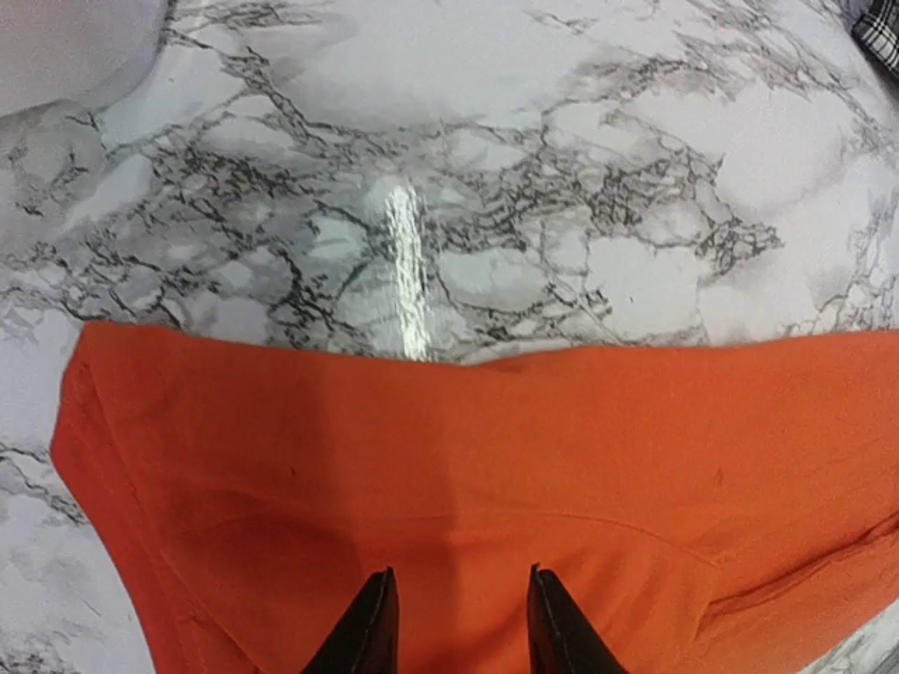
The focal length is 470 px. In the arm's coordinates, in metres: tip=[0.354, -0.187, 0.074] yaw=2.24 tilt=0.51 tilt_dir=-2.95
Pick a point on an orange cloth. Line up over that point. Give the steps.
Orange cloth: pixel (707, 492)
Going straight down, the gripper lands at: (416, 505)
Error right in the image ~ 0.127 m
Error up in the image ~ -0.011 m, ignoring height (the point only appears above the landing spot because of the viewpoint)
Image right, in the arm's axes = (cos(yaw), sin(yaw)) = (cos(2.24), sin(2.24)) = (-0.620, 0.784)
Image up, in the arm's axes = (-sin(yaw), cos(yaw)) = (-0.784, -0.620)
Move = error right * image right + error up * image up = 0.127 * (-0.620, 0.784) + (-0.011) * (-0.784, -0.620) = (-0.070, 0.106) m
Target = tip + move = (0.354, -0.187) + (-0.070, 0.106) = (0.284, -0.081) m
Length of the move = sqrt((-0.070)**2 + 0.106**2) = 0.127 m
Lined up already (within 0.02 m)? 0.127 >= 0.02, so no
